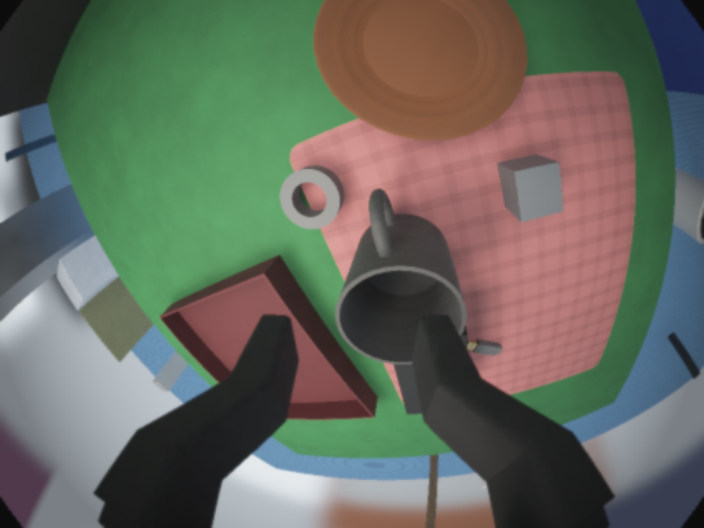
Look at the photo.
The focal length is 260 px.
Need to know how much deeper the mug @ (396, 296) is than the block @ (531, 186). I need it in mm. 113 mm
Find which of the plug @ (484, 347) and the spot at (341, 360) lies farther from the camera. the spot at (341, 360)
What distance is the tray @ (234, 322) from the camera at, in mm? 352 mm
How far back from the lens is the plate @ (421, 62), in mm? 158 mm
